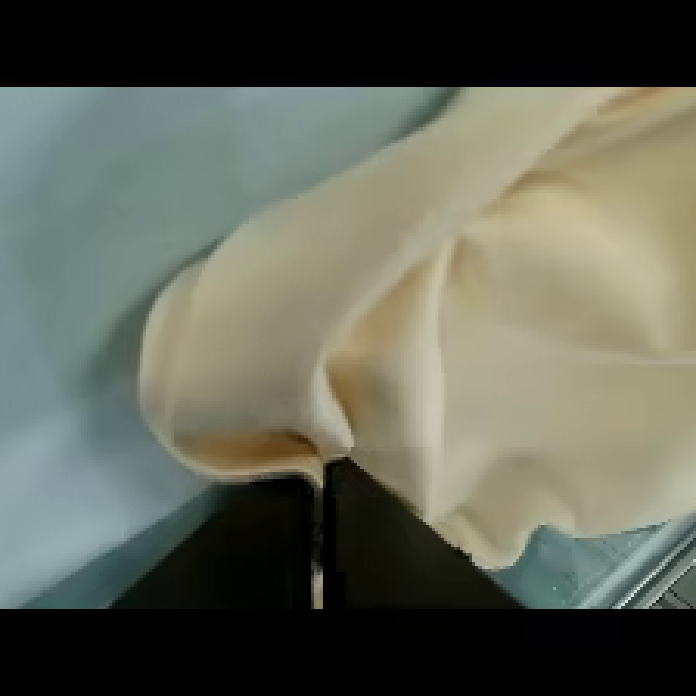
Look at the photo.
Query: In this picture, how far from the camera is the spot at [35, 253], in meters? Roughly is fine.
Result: approx. 0.10 meters
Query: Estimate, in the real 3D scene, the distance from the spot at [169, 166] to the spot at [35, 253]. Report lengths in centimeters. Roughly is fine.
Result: approx. 2 centimeters
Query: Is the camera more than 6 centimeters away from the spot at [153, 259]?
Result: yes
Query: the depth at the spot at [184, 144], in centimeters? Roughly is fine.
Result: approx. 11 centimeters
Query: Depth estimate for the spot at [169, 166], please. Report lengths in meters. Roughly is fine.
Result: approx. 0.11 meters
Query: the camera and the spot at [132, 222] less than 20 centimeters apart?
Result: yes
